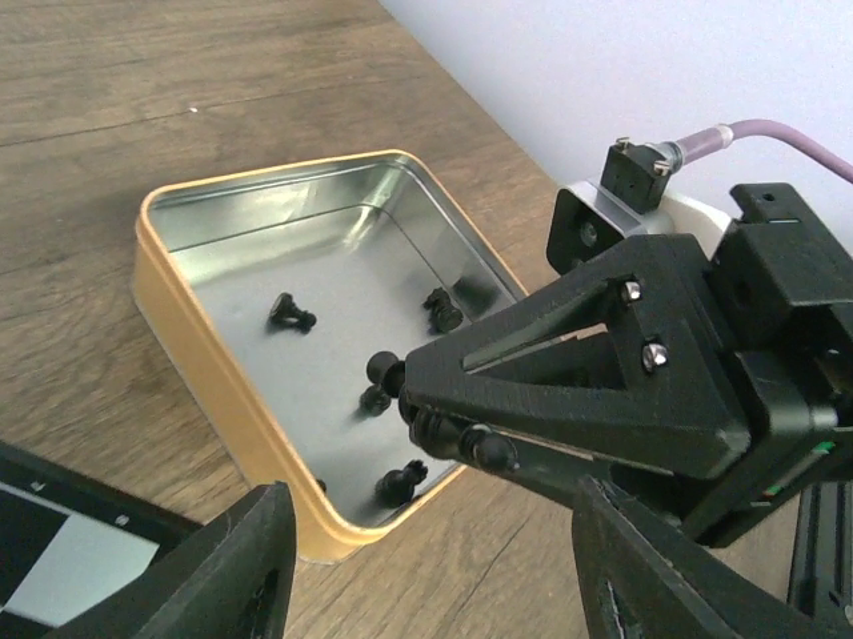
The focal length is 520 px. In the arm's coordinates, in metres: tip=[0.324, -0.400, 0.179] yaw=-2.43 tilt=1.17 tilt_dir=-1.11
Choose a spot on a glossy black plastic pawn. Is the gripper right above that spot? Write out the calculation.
Glossy black plastic pawn: at (395, 489)
Spot straight below the gripper: (236, 633)
Offset right in the picture ≈ 0.061 m
Offset up in the picture ≈ 0.065 m
Picture right, in the arm's axes = (cos(yaw), sin(yaw)) = (cos(-2.43), sin(-2.43)) = (-0.757, -0.653)
Picture up, in the arm's axes = (-sin(yaw), cos(yaw)) = (0.653, -0.757)
Move = offset right × picture right + offset up × picture up = 0.061 × (-0.757, -0.653) + 0.065 × (0.653, -0.757) = (-0.004, -0.089) m
Goal = tip + move = (0.324, -0.400) + (-0.004, -0.089) = (0.320, -0.489) m
Length of the move = √((-0.004)² + (-0.089)²) = 0.089 m
Lined up (within 0.02 m)? 0.089 ≥ 0.02, so no
